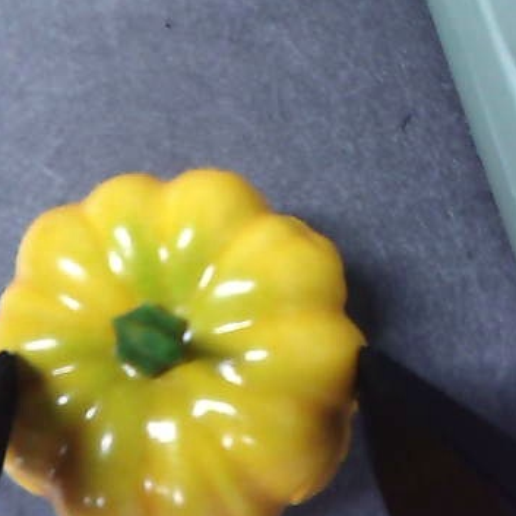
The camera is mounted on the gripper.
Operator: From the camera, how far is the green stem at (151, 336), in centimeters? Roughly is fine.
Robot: 11 cm
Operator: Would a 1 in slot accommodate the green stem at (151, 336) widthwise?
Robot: yes
